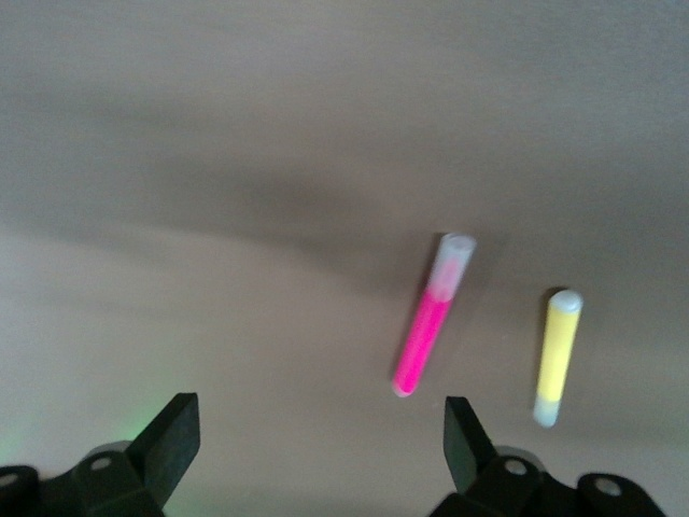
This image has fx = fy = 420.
Operator: To remove the pink marker at pixel (455, 250) from the shot by discarding one half, right or left, which half goes?
Robot: Right
Operator: Would pulling the yellow marker at pixel (565, 304) to the left bring it closer to the centre of the photo?
Robot: Yes
Operator: Swiping the yellow marker at pixel (565, 304) away from the gripper: right or left, from the camera's view?
Robot: Right
